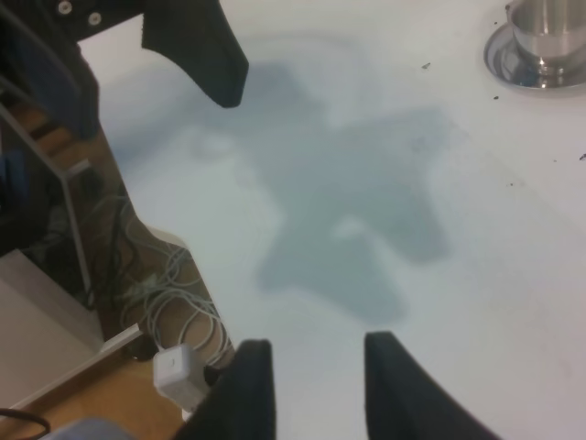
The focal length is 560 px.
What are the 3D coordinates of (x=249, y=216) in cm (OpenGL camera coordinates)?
(-3.4, 0.3, -41.6)

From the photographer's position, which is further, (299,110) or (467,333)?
(299,110)

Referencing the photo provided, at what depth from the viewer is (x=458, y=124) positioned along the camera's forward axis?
41.1cm

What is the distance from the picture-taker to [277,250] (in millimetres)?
384

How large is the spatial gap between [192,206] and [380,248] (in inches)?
6.53

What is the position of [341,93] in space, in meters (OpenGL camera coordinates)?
(0.041, 0.110, -0.483)

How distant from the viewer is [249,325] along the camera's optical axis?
0.349m

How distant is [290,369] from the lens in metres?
0.320

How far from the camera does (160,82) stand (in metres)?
0.598

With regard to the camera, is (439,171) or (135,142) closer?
(439,171)

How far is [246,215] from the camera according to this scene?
16.44 inches

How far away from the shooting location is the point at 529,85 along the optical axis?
0.401 m

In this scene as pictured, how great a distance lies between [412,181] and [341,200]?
5.0 centimetres

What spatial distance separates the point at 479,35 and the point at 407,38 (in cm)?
6.3

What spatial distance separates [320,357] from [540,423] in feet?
0.379

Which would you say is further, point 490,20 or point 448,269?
point 490,20

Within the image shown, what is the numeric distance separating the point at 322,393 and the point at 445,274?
0.099 m

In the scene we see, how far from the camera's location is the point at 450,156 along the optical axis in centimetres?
39.1

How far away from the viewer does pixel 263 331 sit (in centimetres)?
34.3

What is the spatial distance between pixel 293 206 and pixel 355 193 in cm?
4.7

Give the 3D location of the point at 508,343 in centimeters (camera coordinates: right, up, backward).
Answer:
(11.0, -6.3, -29.1)
